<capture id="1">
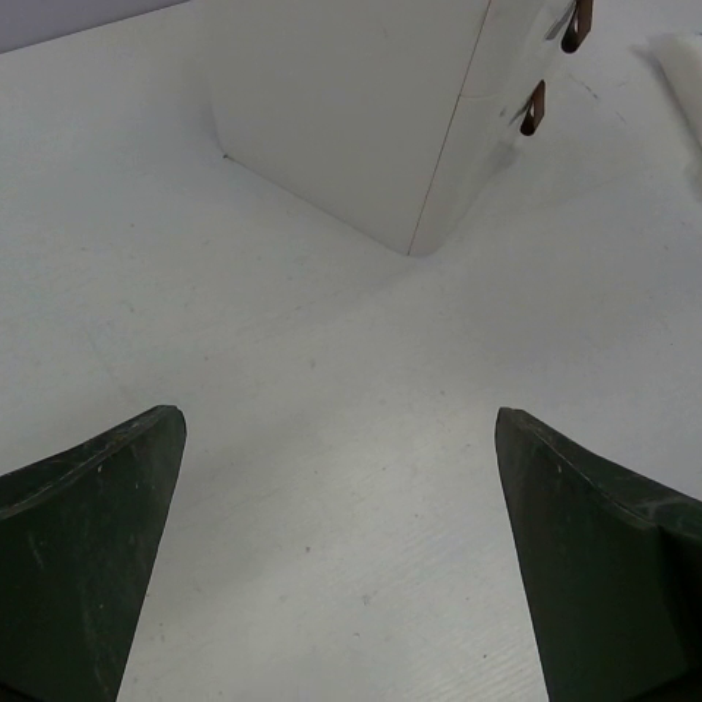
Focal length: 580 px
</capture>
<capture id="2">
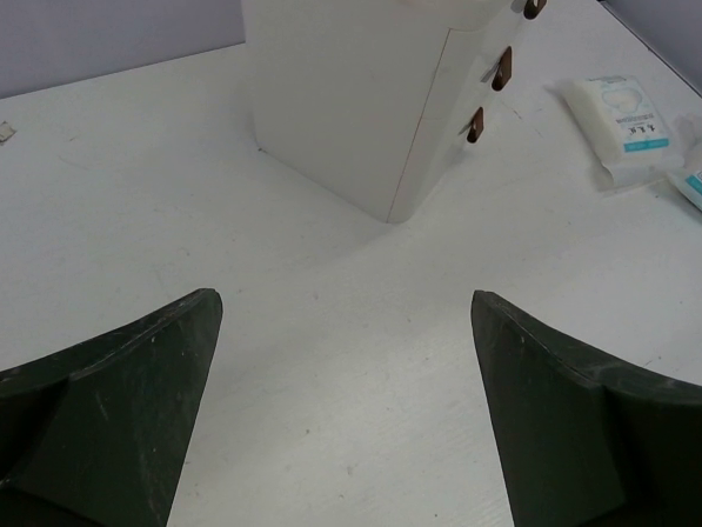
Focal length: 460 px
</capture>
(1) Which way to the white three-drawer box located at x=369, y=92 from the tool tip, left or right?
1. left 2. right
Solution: 2
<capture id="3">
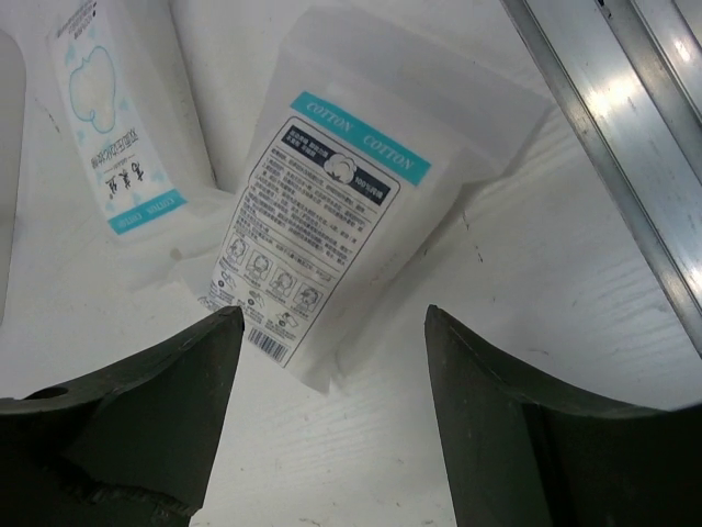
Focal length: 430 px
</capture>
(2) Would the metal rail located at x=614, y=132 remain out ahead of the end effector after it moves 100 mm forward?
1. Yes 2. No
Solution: 2
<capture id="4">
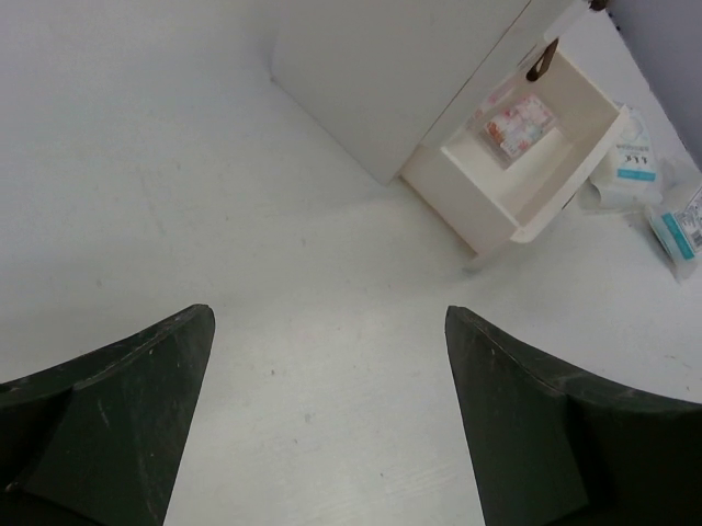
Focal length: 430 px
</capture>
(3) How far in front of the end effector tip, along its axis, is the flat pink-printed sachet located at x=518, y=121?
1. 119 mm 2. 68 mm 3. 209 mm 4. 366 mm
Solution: 4
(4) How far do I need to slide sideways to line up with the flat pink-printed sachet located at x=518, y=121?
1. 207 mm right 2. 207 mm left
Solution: 1
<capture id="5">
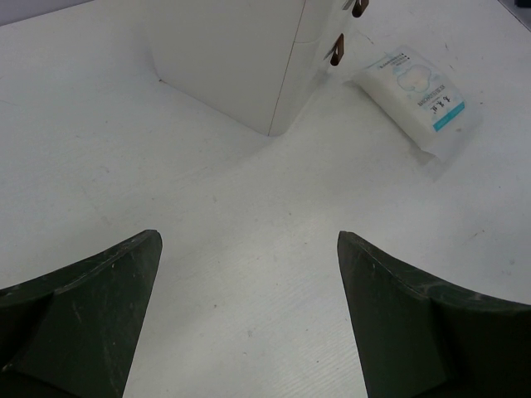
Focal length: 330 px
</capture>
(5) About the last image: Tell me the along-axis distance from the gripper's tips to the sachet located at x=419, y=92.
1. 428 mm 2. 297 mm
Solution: 2
